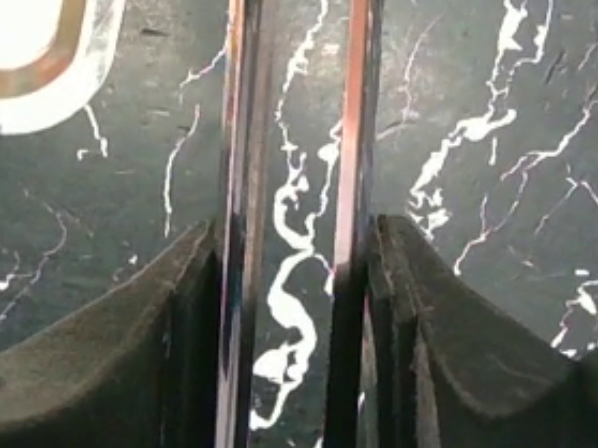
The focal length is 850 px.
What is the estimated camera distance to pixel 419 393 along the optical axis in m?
0.070

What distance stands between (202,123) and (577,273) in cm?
17.0

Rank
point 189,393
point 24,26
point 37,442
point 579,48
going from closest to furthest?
point 37,442
point 189,393
point 24,26
point 579,48

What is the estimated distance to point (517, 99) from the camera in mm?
308

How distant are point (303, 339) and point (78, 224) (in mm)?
102

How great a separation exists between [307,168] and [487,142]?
69mm

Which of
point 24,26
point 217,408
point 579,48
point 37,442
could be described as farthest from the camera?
point 579,48

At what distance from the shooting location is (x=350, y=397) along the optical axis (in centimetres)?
12.4

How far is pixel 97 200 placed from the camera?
1.010 feet

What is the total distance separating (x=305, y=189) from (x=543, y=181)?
0.309ft

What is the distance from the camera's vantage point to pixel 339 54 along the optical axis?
0.291m

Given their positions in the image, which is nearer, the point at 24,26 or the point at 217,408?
the point at 217,408

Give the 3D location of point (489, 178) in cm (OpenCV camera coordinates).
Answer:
(7.4, -1.8, 32.4)

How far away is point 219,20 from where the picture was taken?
11.02 inches

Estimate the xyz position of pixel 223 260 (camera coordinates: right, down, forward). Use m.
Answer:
(-0.011, 0.005, 0.125)

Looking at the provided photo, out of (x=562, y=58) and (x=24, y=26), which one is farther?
(x=562, y=58)

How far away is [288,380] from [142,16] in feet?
0.540

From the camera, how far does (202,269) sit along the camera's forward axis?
114 mm

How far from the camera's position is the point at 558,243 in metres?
0.343

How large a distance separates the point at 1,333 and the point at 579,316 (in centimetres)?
23.6

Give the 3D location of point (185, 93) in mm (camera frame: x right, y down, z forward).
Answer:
(-39, -46, 291)

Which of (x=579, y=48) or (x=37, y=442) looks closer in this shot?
(x=37, y=442)

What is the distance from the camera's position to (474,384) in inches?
2.91
